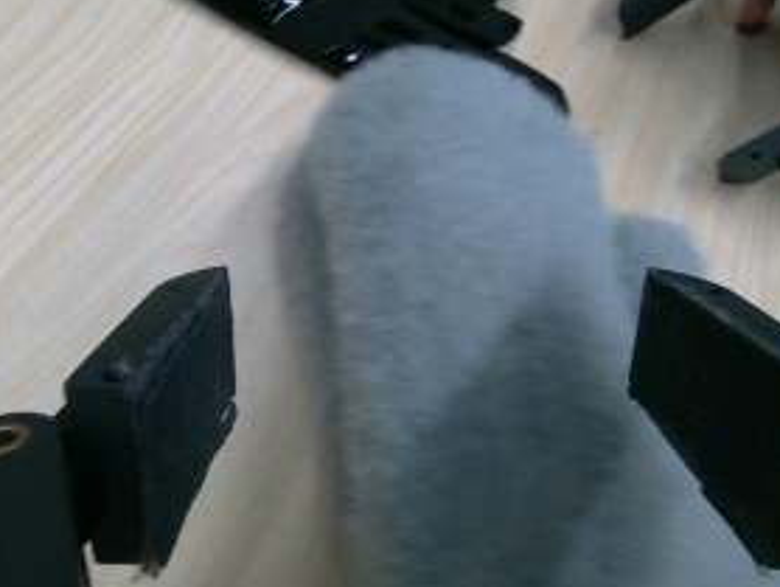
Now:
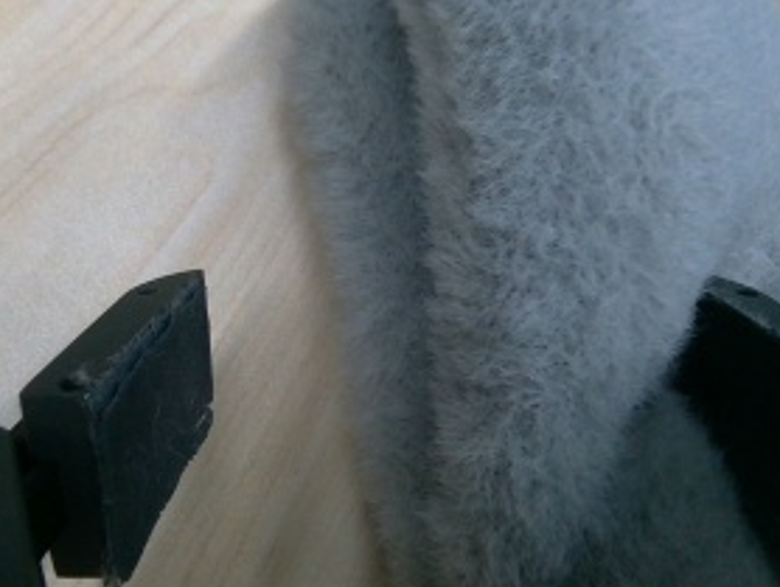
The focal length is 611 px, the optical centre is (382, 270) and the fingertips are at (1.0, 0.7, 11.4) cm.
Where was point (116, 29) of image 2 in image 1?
[167, 204]
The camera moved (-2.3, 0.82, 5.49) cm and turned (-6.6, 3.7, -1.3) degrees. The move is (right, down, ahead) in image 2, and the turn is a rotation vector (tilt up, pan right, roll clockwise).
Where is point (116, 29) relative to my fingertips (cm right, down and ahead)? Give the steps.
Same point in image 1: (167, 204)
Lens distortion: small
Without the rotation = (167, 204) rotated by (6.6, -3.7, 1.3) degrees = (119, 123)
Shift in y = 123 - 29 = 94 px
Pixels from centre = 123 - 270 = -147 px
Depth = (focal length * move down - pixels from centre * move ahead) / shift = (611 * 0.82 - (-147) * 5.49) / 94 = (501.02 - (-807.03)) / 94 = 1308.05 / 94 = 13.9 cm
Right of the camera = (x - centre x) * depth / focal length = (116 - 382) * 13.9 / 611 = -6.1 cm
Down from the camera = (y - centre y) * depth / focal length = (29 - 270) * 13.9 / 611 = -5.5 cm
Offset = (right, down, depth) - fingertips = (-6.1, -5.5, 13.9) - (1.0, 0.7, 11.4) = (-7.1, -6.2, 2.5) cm
Between the fingers? no
